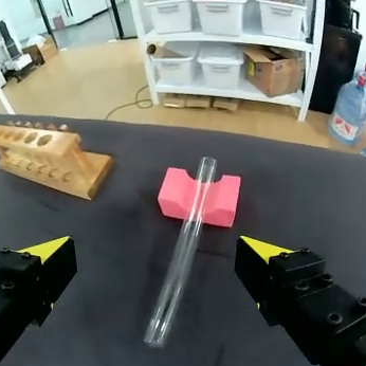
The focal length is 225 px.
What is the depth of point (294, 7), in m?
0.84
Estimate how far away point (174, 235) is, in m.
0.23
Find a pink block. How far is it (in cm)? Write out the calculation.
Location: (224, 199)
Edge pixels: (160, 190), (237, 202)
Apparent span = √((237 - 160)² + (202 - 190)²) = 78 px
Real span ≈ 7.9 cm
Depth = focal length · real span / apparent span = 225 · 7.9 / 78 = 22.8 cm
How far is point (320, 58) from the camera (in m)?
1.11
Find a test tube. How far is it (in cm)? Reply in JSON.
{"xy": [180, 255], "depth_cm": 21.5}
